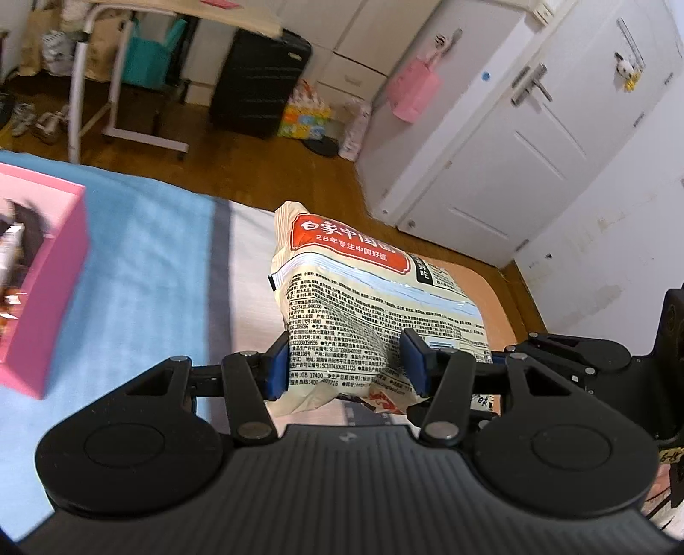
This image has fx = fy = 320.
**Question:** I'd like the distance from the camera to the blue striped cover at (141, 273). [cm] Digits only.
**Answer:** 33.5

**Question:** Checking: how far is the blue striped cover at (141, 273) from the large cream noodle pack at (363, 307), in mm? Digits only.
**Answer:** 314

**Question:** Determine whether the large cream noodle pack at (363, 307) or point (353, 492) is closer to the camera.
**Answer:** point (353, 492)

